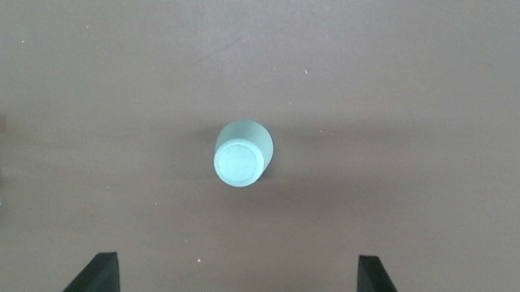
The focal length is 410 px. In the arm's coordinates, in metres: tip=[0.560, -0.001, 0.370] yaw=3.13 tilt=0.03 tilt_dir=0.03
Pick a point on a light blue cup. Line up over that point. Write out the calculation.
Light blue cup: at (244, 144)
Where the gripper would land: (267, 130)
Error right in the image ≈ -0.023 m
Error up in the image ≈ -0.004 m
Image right, in the arm's axes = (cos(yaw), sin(yaw)) = (cos(3.13), sin(3.13)) = (-1.000, 0.012)
Image up, in the arm's axes = (-sin(yaw), cos(yaw)) = (-0.012, -1.000)
Move = error right · image right + error up · image up = -0.023 · (-1.000, 0.012) + (-0.004) · (-0.012, -1.000) = (0.023, 0.004) m
New position = tip + move = (0.560, -0.001) + (0.023, 0.004) = (0.583, 0.003) m
Length of the move = √(0.023² + 0.004²) = 0.023 m
Already lined up (within 0.02 m)? 0.023 ≥ 0.02, so no
